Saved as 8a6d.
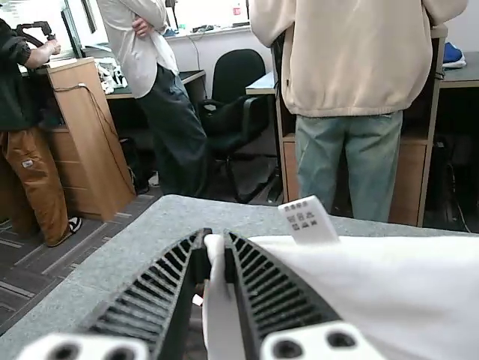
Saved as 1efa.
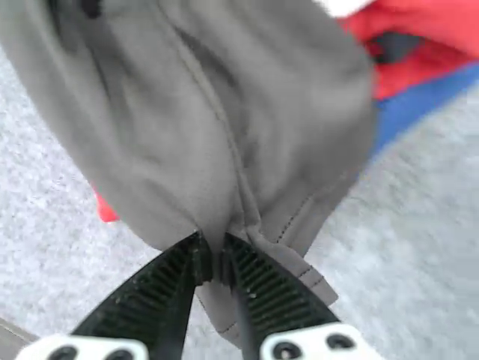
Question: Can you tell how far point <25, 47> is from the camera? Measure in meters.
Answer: 0.15 m.

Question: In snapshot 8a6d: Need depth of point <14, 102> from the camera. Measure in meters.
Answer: 1.69 m.

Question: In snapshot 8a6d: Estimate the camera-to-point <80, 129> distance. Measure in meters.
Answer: 1.94 m.

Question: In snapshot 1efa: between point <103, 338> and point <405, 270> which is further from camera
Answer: Point <405, 270>.

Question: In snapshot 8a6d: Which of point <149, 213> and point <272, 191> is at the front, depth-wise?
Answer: Point <149, 213>.

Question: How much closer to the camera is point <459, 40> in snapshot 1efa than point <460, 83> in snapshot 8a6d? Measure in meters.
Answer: 1.15 m.

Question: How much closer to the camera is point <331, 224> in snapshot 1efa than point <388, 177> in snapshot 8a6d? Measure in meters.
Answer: 0.92 m.

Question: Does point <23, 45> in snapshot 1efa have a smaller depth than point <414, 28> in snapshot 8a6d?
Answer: Yep.

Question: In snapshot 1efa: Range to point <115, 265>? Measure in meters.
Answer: 0.22 m.

